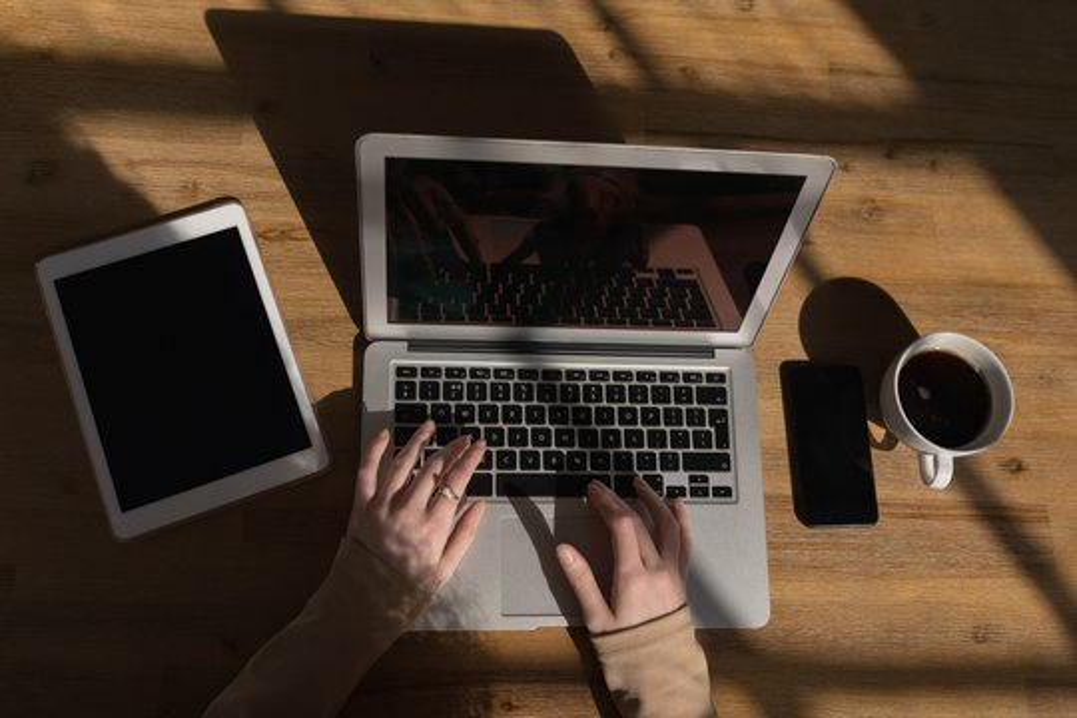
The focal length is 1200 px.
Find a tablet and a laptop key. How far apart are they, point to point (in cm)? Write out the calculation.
Tablet: at (178, 367), depth ≈ 92.9 cm
Laptop key: at (541, 485), depth ≈ 94.2 cm
Gap in the image plane ≈ 29.6 cm
Depth gap = 94.2 - 92.9 = 1.3 cm
Distance = √(gap in the image plane² + depth gap²) = √(29.6² + 1.3²) = 29.6 cm
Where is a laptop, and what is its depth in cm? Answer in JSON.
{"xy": [579, 346], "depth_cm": 96.6}
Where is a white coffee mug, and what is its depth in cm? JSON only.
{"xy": [946, 401], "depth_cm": 97.8}
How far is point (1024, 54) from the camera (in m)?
1.074
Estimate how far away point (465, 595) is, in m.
0.924
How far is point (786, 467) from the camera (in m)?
0.976
